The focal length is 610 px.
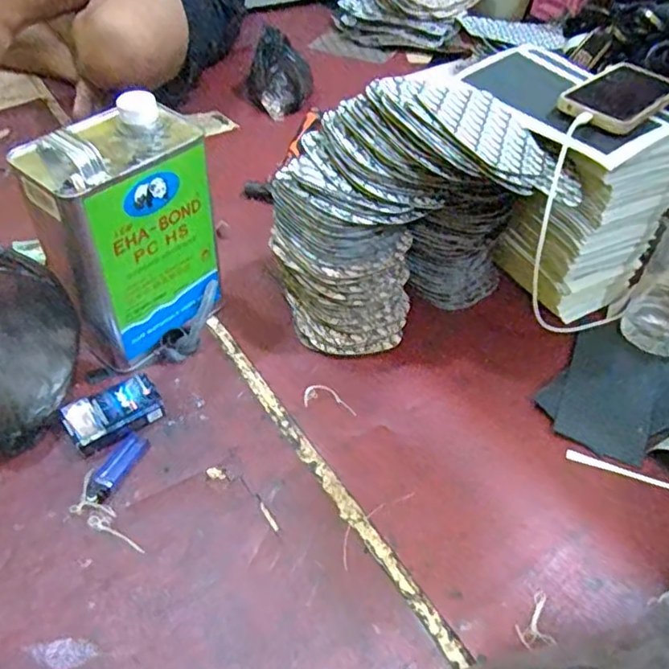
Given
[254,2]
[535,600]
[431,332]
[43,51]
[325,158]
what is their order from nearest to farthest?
[535,600] → [325,158] → [431,332] → [43,51] → [254,2]

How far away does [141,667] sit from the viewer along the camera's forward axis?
1.662 ft

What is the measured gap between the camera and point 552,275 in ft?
2.60

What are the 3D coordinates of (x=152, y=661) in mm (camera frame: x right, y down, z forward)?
(-152, 274, 510)

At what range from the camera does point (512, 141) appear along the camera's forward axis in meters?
0.64

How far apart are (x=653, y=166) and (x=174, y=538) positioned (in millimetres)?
636

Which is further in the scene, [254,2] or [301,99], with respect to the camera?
[254,2]

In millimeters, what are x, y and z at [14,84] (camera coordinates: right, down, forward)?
(-640, -500, 1221)

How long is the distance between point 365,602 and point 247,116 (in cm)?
98.4

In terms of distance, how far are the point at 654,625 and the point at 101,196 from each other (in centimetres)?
61.6

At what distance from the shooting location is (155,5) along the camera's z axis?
1004 millimetres

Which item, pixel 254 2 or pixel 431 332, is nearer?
pixel 431 332

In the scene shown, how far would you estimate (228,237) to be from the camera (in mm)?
916

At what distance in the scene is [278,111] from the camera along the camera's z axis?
46.66 inches

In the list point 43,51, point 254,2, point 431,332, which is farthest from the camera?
point 254,2

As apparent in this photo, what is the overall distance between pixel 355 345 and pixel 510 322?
0.22 m

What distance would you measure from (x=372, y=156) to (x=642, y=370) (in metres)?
0.42

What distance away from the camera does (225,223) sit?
36.63 inches

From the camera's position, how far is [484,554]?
0.58 m

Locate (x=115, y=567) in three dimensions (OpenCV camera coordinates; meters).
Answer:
(-0.204, 0.217, 0.569)

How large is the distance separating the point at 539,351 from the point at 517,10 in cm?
111.8

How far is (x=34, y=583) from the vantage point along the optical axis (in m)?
0.56
